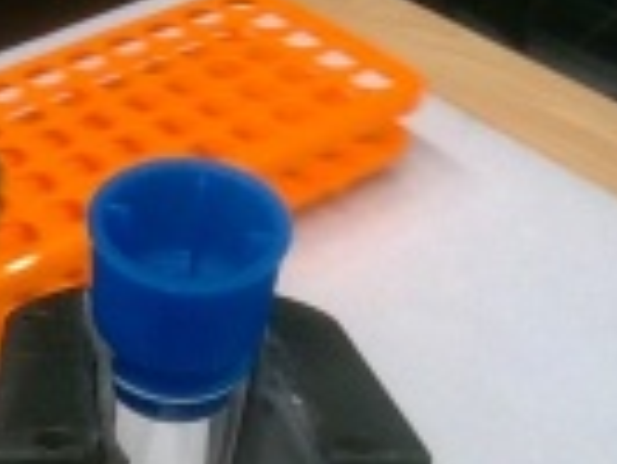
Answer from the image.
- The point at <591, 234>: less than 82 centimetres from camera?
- yes
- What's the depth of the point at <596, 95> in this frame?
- about 58.8 centimetres
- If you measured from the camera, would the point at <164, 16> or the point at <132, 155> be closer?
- the point at <132, 155>
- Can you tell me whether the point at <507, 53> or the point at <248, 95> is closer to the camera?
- the point at <248, 95>
